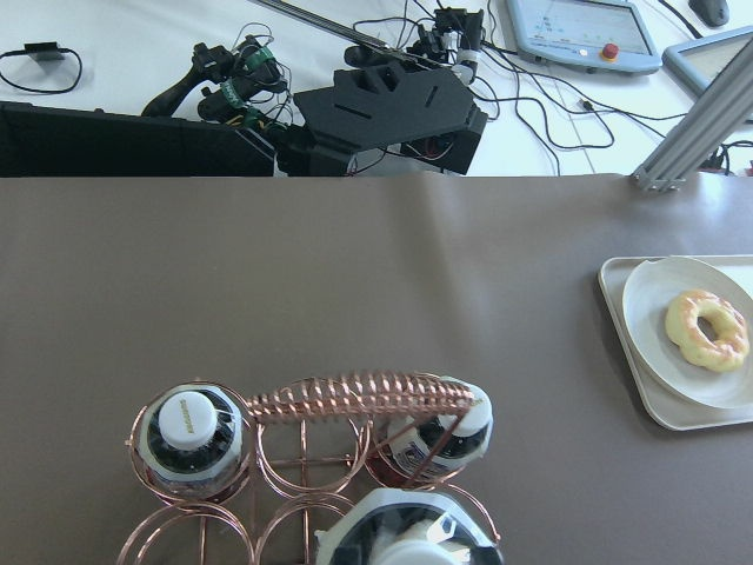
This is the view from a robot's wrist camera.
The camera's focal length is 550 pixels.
Prompt: Which one is deeper in the image, the cap near x=186, y=412 or the tray near x=680, y=414?
Options: the tray | the cap
Response: the tray

Prompt: Does the cap near x=186, y=412 measure less than 20 mm from side to side?
Options: No | Yes
Response: No

Prompt: Could you tell me how far apart the cap near x=186, y=412 and the tray near x=680, y=414 really are?
Options: 804 mm | 1189 mm | 544 mm | 368 mm
Response: 544 mm

